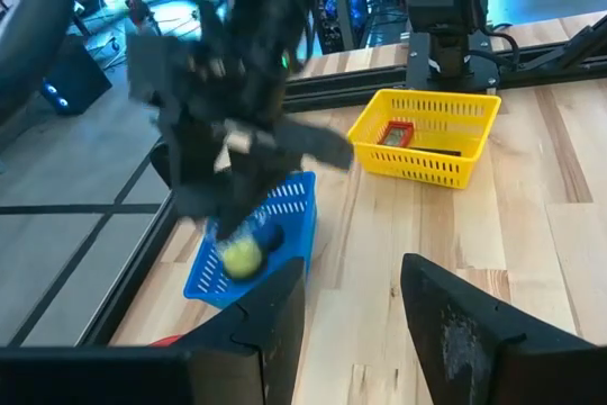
<question>Where does the blue tray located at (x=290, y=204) sit laterally compared with the fingertips?
(A) right: 5.1 cm
(B) left: 5.1 cm</question>
<answer>(B) left: 5.1 cm</answer>
<question>If the hand keeps moving straight where it points, how far until the fingertips are level with the blue tray?
(A) 31.5 cm
(B) 46.6 cm
(C) 101.5 cm
(D) 68.8 cm</question>
<answer>(A) 31.5 cm</answer>
